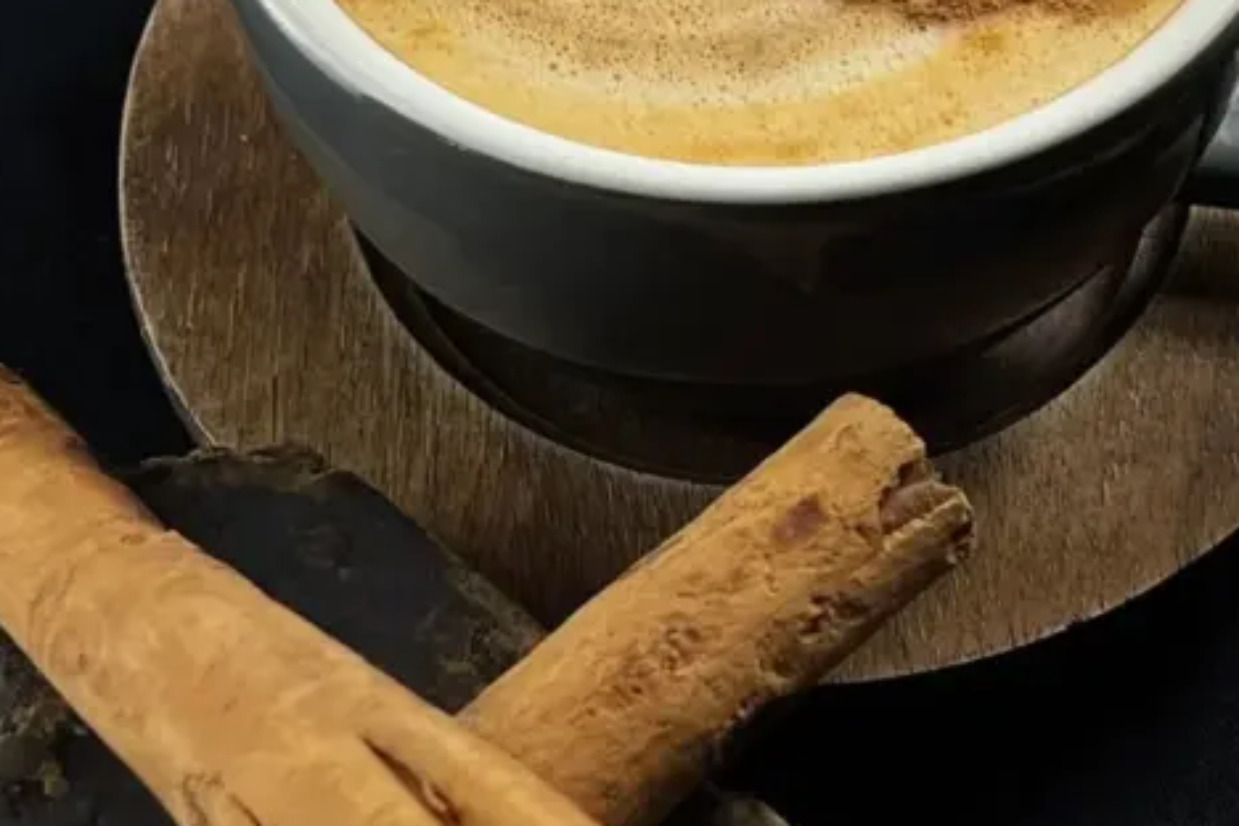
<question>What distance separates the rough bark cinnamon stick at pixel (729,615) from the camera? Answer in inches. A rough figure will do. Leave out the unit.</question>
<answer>12</answer>
